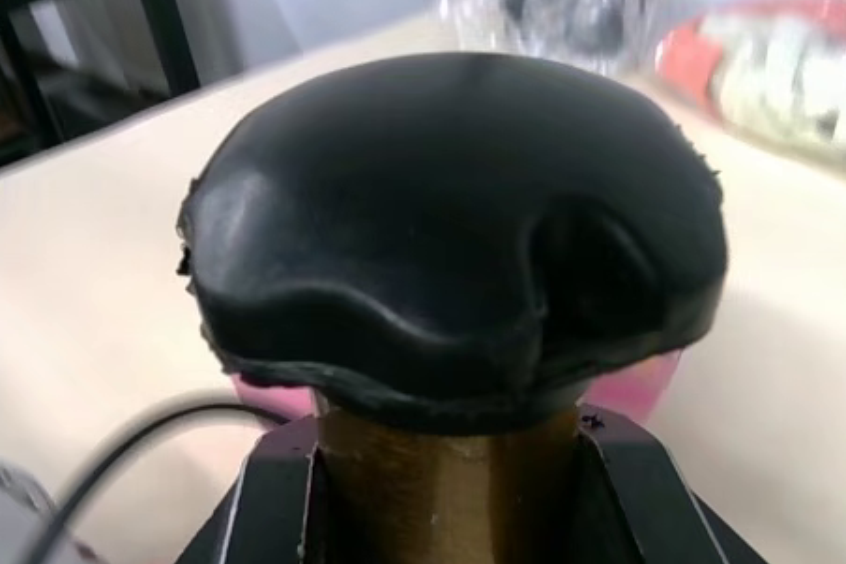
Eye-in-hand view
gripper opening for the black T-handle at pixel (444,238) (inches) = 2
